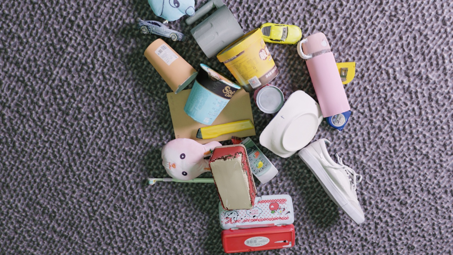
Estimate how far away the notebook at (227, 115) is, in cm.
84.6
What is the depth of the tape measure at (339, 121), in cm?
83.5
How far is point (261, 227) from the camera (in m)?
0.847
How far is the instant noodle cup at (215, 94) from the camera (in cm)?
78.5
